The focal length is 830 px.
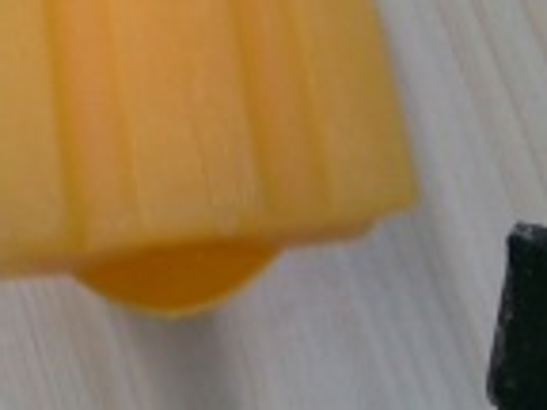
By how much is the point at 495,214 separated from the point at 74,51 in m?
0.141

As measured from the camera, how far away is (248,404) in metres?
0.208

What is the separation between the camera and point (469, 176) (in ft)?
0.780

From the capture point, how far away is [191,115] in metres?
0.132

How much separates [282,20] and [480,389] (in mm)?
125

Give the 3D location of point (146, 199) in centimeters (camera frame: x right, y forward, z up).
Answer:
(-2.0, 12.8, 0.1)

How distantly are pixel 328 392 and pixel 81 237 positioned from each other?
4.13 inches

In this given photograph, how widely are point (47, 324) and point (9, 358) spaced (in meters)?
0.013

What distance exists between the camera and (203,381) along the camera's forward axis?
0.206m

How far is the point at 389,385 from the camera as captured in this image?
0.218m

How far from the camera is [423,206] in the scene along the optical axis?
0.233 metres

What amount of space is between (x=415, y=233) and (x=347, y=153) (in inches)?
3.91

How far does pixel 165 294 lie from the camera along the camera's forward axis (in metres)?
0.153

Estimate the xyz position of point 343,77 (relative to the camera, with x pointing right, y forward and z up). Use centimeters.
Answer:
(1.1, 13.9, 2.1)

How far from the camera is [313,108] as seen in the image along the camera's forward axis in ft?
0.447

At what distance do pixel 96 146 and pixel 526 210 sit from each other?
0.477 ft

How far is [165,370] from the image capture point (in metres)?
0.205

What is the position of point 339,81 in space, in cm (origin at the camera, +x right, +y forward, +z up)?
(1.0, 13.9, 2.0)
